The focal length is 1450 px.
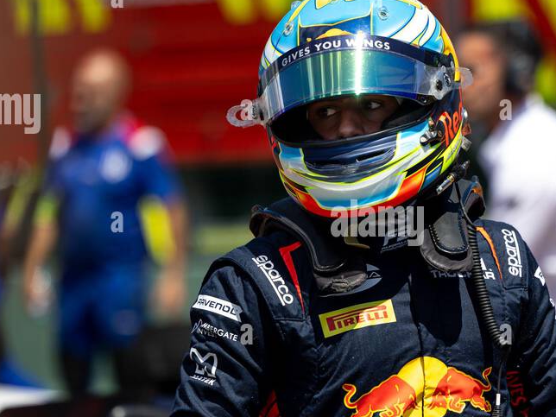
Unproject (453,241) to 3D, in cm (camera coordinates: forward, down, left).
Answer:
(236, 5, -29)

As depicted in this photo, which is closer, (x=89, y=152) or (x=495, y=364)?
(x=495, y=364)

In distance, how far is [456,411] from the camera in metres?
2.32

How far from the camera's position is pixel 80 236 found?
6.36 metres

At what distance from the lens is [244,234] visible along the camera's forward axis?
954 centimetres

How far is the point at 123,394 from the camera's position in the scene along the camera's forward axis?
4179 mm

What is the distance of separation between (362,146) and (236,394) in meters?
0.45

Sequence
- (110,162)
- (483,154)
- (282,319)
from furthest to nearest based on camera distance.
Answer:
(110,162)
(483,154)
(282,319)

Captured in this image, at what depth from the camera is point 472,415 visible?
233cm

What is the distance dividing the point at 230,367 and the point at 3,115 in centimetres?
734

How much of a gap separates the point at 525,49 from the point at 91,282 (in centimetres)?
244

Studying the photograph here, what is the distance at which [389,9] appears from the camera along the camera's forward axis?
2435 millimetres

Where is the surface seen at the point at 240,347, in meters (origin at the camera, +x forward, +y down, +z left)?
(2.30, 0.22, 0.06)

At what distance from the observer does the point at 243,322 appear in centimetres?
232

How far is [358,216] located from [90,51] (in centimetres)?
820

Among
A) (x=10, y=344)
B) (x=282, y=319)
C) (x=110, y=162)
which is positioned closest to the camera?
(x=282, y=319)

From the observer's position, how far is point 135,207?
6330 millimetres

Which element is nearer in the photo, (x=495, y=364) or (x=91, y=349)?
(x=495, y=364)

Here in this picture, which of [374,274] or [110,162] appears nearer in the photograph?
[374,274]

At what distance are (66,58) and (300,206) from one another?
805 centimetres

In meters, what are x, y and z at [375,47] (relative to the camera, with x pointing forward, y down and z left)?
(2.37, -0.26, -0.16)

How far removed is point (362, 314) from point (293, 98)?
373mm

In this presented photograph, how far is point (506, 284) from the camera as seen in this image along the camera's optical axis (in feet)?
7.89
